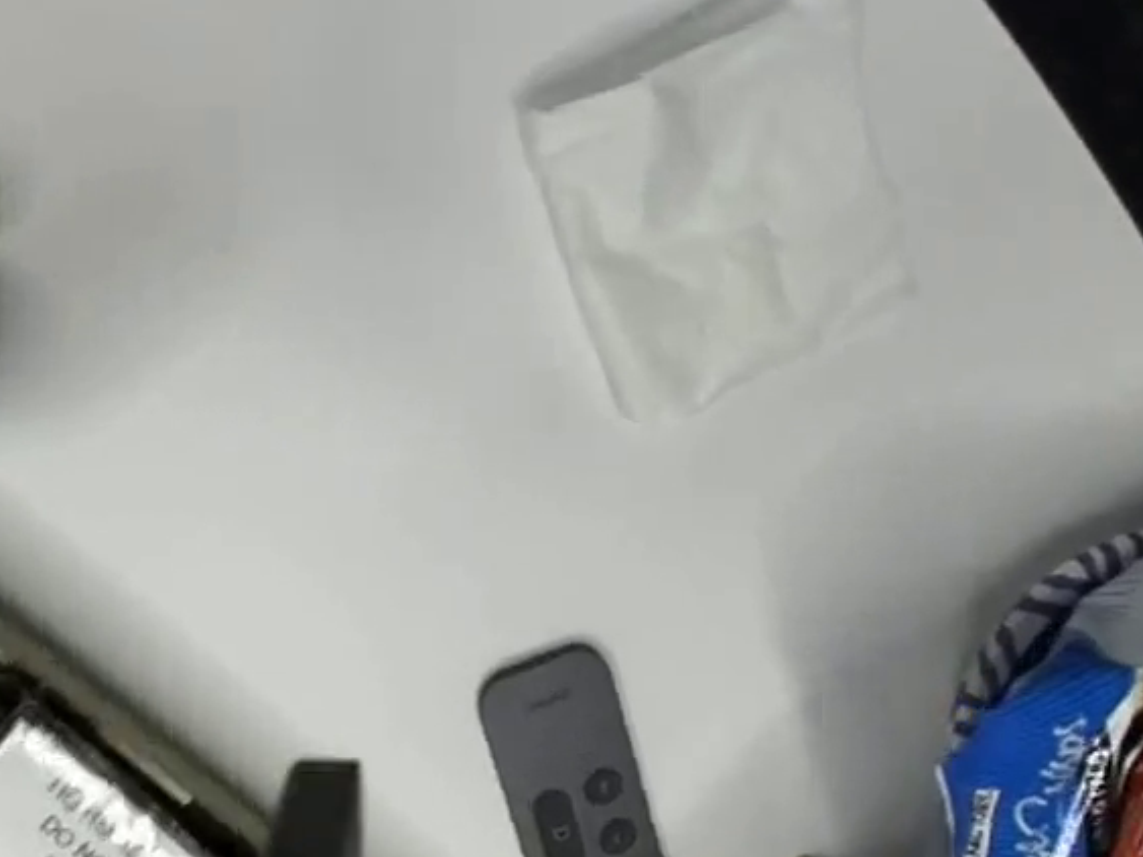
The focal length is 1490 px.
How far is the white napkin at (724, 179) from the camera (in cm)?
45.0
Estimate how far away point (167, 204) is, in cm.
41.9
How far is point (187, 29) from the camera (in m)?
0.409
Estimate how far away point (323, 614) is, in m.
0.463
